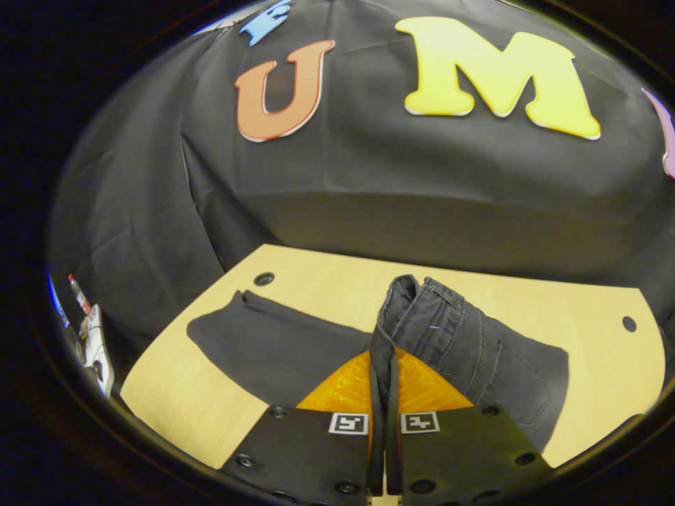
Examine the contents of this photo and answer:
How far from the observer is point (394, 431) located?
0.055m

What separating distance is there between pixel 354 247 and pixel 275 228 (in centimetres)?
24.4

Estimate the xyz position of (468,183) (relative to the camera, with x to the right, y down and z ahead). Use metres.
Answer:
(0.212, -0.135, 0.314)

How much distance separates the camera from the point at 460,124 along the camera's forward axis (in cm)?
26.6

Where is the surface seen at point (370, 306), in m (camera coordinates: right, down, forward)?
(0.059, 0.112, 0.401)

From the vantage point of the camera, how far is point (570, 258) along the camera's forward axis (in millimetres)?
281

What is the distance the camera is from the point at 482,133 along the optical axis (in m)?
0.255

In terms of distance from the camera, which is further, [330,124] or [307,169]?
[307,169]

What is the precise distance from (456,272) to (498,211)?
7.30 inches

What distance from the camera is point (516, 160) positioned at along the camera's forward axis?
0.808 ft

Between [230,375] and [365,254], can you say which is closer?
[230,375]

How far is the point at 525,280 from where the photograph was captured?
14.31 inches

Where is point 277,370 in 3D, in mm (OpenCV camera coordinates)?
(-99, 194, 289)

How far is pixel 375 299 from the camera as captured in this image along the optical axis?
417 millimetres

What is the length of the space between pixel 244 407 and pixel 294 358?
0.129m

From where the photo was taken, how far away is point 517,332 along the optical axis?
0.247 m

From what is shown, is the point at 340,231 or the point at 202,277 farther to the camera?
the point at 202,277

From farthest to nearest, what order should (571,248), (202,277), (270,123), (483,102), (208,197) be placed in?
1. (202,277)
2. (208,197)
3. (270,123)
4. (571,248)
5. (483,102)

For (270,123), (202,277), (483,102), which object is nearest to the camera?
(483,102)

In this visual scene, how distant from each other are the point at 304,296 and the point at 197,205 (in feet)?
1.868

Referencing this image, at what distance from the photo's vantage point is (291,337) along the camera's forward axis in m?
0.347

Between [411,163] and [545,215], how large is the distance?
0.267m

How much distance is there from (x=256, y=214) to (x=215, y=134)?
0.327 m
